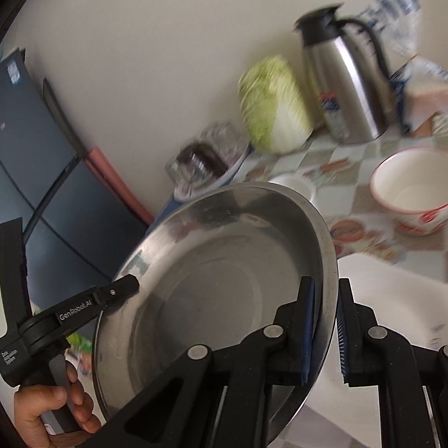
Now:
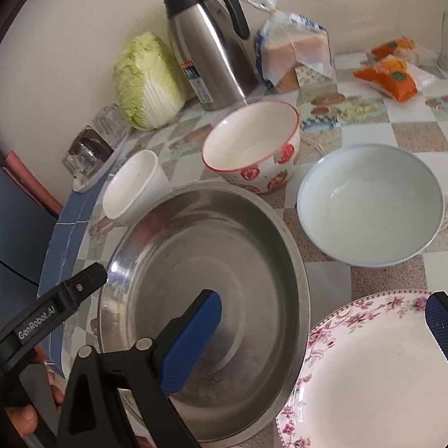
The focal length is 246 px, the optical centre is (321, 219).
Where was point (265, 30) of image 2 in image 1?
[407, 76]
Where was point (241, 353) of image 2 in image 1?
hidden
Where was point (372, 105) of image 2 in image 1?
out of view
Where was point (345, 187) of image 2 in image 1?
out of view
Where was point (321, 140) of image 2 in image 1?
out of view
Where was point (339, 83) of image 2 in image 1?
out of view
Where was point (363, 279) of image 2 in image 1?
out of view
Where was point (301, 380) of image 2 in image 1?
out of view
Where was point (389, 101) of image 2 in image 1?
out of view
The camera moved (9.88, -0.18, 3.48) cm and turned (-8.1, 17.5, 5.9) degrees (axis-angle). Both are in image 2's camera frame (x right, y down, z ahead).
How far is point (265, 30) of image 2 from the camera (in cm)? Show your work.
Same point in image 1: (407, 76)
Lens distortion: too large to triangulate
Depth ≈ 28.9 cm
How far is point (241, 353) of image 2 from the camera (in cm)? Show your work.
Same point in image 1: hidden, so can't triangulate
Depth ≈ 16.3 cm
